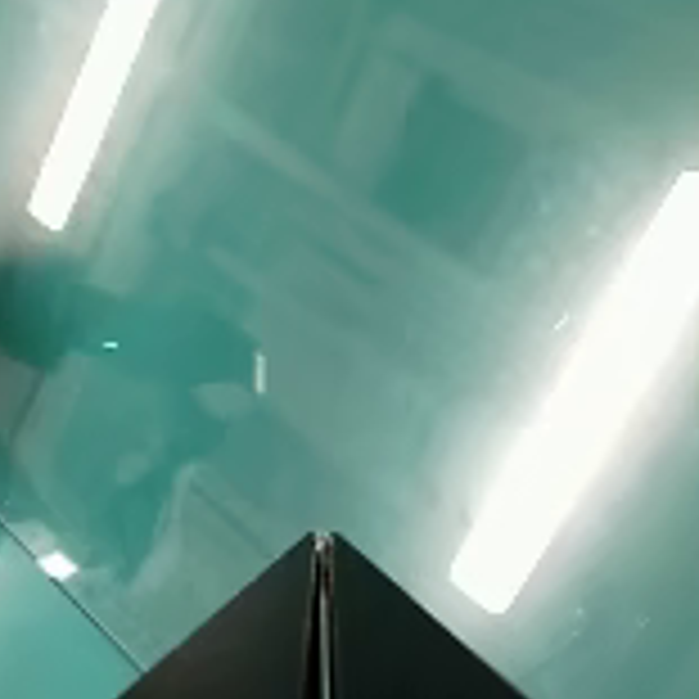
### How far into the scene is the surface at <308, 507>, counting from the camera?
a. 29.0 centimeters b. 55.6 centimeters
b

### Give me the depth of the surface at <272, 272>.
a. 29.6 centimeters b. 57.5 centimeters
b

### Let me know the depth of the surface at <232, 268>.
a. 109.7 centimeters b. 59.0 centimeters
b

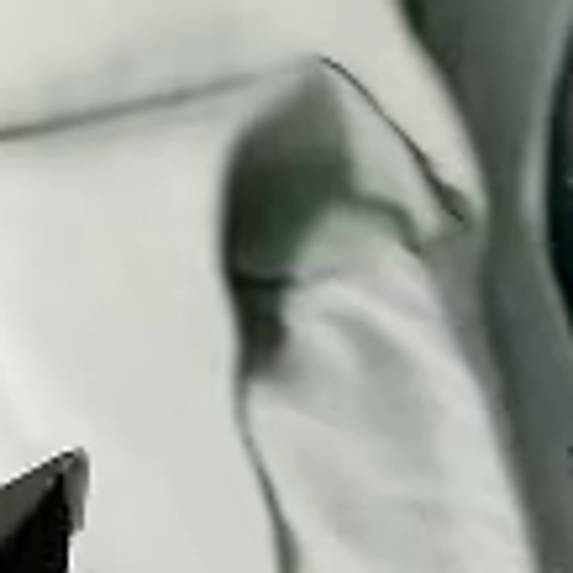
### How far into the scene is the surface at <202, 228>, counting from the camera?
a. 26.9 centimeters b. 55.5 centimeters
a

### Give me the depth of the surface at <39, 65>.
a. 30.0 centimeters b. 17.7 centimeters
a

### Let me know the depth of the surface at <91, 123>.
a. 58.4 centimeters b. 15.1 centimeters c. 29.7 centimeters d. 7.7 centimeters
c

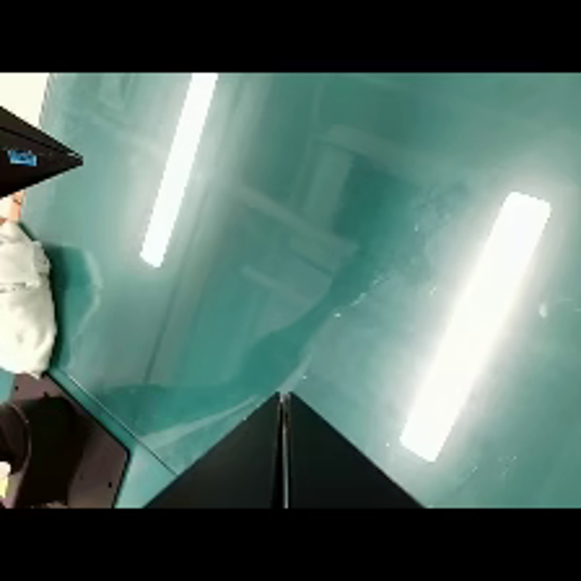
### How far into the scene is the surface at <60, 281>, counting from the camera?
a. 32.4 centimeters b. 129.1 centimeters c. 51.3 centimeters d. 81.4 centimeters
d

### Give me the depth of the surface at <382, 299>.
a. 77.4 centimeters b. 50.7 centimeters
b

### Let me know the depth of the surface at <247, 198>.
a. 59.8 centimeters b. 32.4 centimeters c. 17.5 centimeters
a

